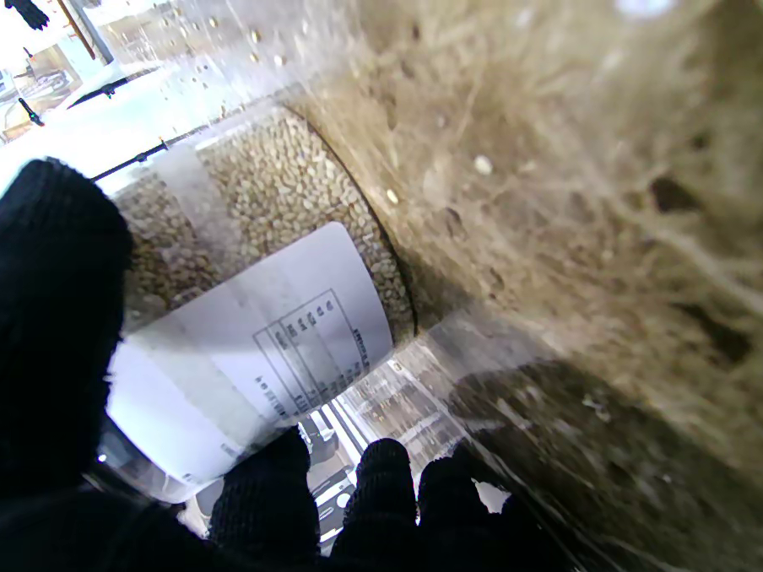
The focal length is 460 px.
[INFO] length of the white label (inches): 2.4
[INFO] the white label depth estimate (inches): 4.0
